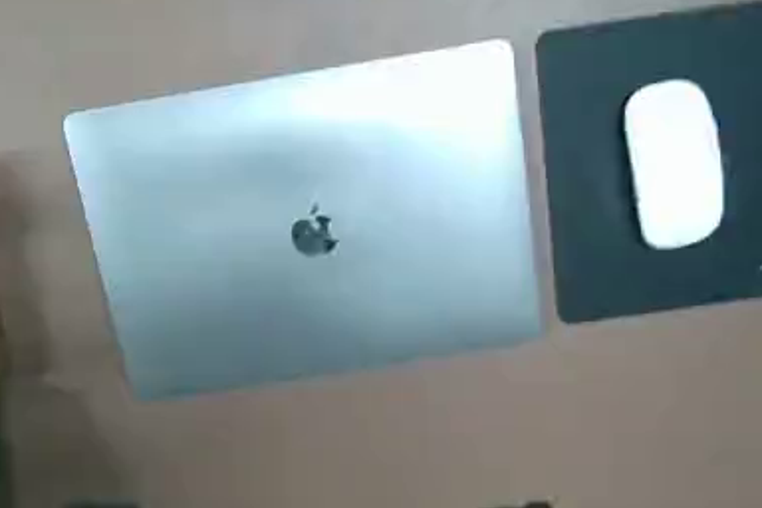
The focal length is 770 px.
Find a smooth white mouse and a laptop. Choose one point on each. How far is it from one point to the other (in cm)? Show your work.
Smooth white mouse: pixel (669, 126), depth ~ 50.7 cm
Laptop: pixel (312, 223), depth ~ 53.8 cm
Gap in the image plane ~ 24.7 cm
Depth gap = 53.8 - 50.7 = 3.1 cm
Total distance = sqrt(gap in the image plane**2 + depth gap**2) = sqrt(24.7**2 + 3.1**2) = 24.9 cm
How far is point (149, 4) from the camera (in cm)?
50.5
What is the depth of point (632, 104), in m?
0.511
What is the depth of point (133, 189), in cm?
53.1
